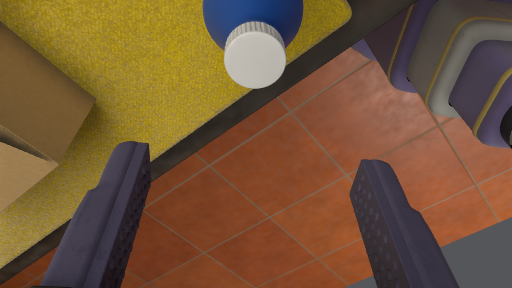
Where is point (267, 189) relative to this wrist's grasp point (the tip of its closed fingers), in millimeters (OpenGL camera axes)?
(55, -208, -1697)

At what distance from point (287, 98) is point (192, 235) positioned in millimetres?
947

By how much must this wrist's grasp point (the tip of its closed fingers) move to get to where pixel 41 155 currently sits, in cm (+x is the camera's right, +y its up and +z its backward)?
(-21.8, -0.3, -26.0)

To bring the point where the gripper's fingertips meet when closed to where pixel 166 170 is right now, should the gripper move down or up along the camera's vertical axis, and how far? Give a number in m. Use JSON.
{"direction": "down", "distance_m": 0.034}

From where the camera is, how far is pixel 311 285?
2.329m

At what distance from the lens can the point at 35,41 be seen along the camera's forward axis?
0.453m

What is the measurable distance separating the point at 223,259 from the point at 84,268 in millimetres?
2166

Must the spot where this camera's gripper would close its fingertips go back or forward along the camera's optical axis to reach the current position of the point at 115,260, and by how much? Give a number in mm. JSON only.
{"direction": "back", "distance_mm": 41}

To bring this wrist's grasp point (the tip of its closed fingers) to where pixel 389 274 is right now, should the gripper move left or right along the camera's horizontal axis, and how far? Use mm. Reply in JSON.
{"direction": "right", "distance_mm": 35}

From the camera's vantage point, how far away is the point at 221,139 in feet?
5.381

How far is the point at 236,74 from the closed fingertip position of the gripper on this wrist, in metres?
0.107

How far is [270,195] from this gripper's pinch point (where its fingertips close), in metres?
1.740

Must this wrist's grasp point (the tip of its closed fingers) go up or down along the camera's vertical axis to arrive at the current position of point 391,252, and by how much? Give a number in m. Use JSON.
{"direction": "down", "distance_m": 0.020}

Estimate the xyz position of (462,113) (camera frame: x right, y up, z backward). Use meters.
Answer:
(0.385, 0.057, -0.717)

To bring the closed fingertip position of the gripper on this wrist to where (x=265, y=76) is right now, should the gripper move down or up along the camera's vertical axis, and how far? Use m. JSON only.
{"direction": "up", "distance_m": 0.048}

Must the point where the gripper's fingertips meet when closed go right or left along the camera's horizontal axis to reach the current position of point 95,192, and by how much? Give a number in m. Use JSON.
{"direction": "left", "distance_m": 0.042}

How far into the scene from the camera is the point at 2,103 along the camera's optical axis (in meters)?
0.383

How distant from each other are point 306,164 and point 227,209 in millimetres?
468

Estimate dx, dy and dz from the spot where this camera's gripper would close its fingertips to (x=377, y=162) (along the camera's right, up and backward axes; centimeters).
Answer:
(4.0, 0.3, 0.5)

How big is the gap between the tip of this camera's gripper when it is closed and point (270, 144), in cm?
153.3
